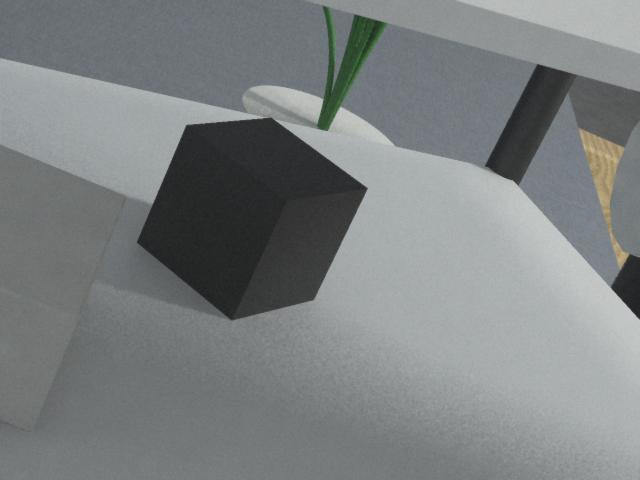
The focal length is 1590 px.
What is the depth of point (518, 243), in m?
0.693
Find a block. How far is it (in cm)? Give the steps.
Position in the image: (250, 215)
Edges: (164, 177), (333, 259)
Size in the image = √((333 - 164)² + (259 - 177)²) = 188 px
Actual size ≈ 6.6 cm
Depth = focal length · actual size / size in the image = 1590 · 6.6 / 188 = 55.8 cm
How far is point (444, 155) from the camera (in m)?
1.294
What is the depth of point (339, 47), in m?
1.427
